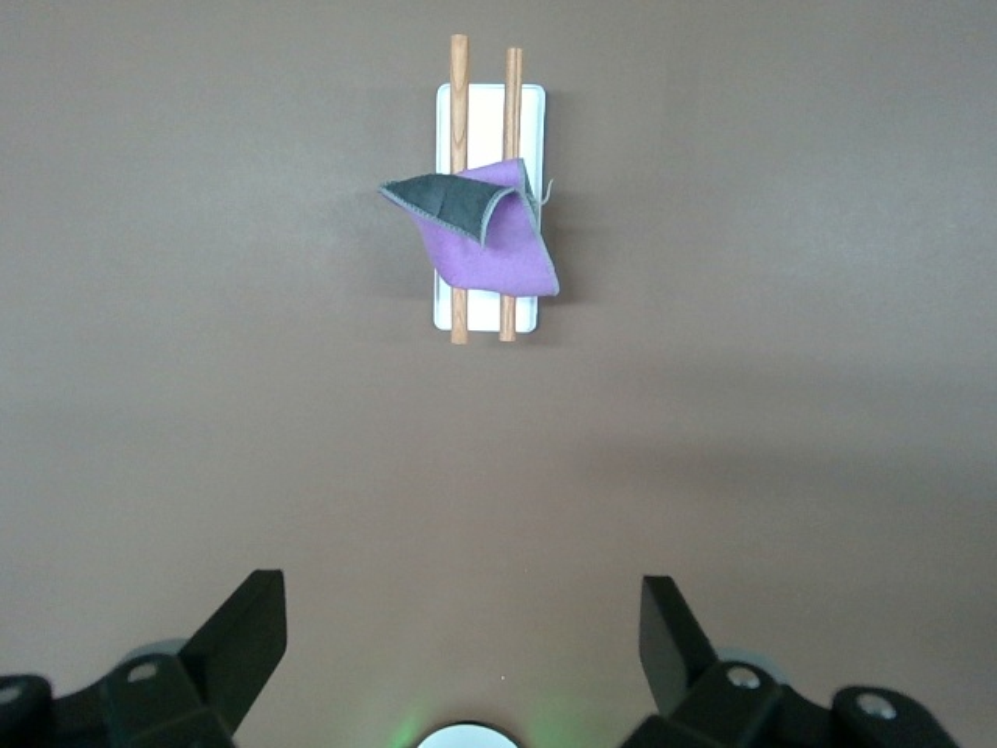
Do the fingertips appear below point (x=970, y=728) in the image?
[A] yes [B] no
B
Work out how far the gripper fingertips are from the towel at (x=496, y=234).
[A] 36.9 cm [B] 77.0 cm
A
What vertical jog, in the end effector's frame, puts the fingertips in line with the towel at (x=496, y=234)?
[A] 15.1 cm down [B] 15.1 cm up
B
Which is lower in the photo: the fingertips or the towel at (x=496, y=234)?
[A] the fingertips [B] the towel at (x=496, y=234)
A
